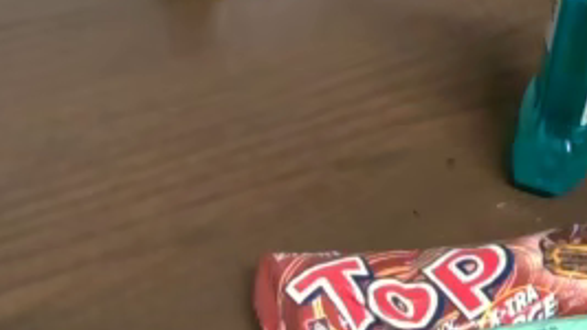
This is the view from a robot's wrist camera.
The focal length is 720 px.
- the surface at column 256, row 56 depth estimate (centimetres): 40.8
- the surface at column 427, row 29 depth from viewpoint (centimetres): 42.0
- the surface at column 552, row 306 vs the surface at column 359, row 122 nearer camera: surface at column 552, row 306
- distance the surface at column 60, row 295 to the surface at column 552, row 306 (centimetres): 19.3
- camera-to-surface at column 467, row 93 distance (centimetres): 37.4
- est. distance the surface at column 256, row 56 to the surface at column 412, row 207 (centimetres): 14.2
